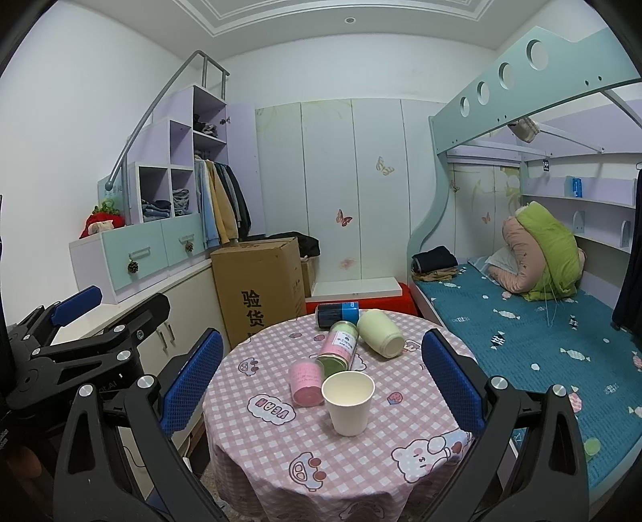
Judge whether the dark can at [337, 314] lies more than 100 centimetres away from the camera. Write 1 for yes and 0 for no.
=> 0
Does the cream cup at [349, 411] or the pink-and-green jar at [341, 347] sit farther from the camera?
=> The pink-and-green jar
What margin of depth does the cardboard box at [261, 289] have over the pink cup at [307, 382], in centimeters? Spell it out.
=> Ninety-one centimetres
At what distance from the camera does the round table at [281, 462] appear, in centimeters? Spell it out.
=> Twenty-six centimetres
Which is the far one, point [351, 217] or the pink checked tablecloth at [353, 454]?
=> Point [351, 217]
